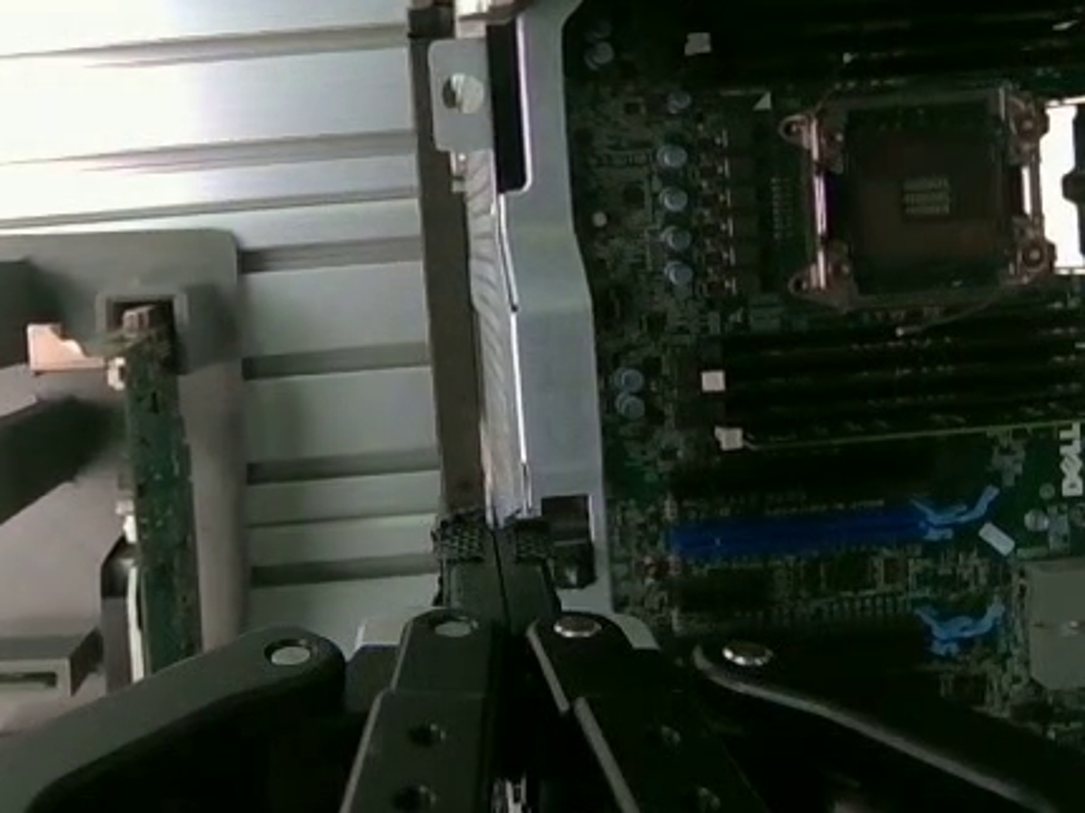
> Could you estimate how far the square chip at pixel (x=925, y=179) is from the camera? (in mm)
about 352 mm
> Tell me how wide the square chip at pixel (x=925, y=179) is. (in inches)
about 3.2 in
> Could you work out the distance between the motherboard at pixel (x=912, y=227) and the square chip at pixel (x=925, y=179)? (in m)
about 0.018 m
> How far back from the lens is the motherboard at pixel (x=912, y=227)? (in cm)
about 35.2 cm
